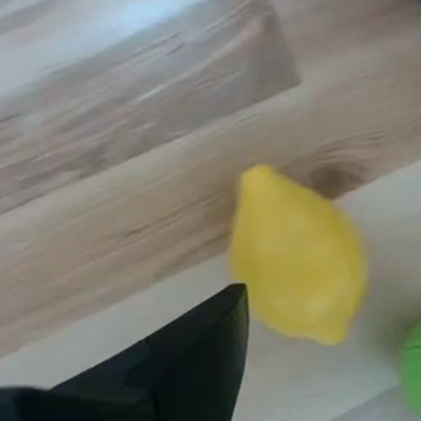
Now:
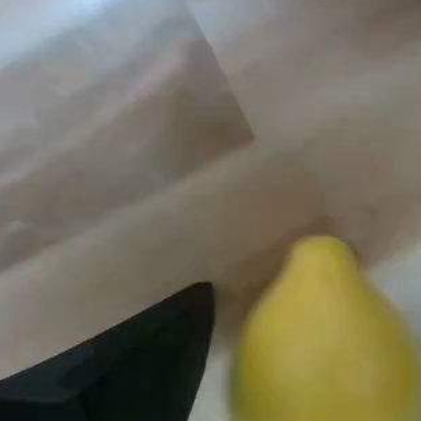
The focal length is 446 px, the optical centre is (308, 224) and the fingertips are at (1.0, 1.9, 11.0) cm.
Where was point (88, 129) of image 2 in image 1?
[198, 67]
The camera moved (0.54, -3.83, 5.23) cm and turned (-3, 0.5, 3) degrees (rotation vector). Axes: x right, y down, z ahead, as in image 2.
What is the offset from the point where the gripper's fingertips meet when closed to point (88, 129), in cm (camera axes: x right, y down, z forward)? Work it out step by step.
Match in image 1: (198, 67)
Lens distortion: small
With the camera's turn undone = (198, 67) rotated by (3, -0.5, -3) degrees = (183, 46)
Disparity in x = 183 - 88 = 95 px
Pixels from centre = 183 - 308 = -125 px
Depth = (focal length × move right - pixels from centre × move ahead) / disparity = (446 × 0.54 - (-125) × 5.23) / 95 = (240.84 - (-653.75)) / 95 = 894.59 / 95 = 9.4 cm
Right of the camera = (x - centre x) × depth / focal length = (88 - 308) × 9.4 / 446 = -4.6 cm
Down from the camera = (y - centre y) × depth / focal length = (129 - 224) × 9.4 / 446 = -2.0 cm
From the fingertips = (right, down, depth) - fingertips = (-4.6, -2.0, 9.4) - (1.0, 1.9, 11.0) = (-5.6, -3.9, -1.6) cm
Between the fingers? no
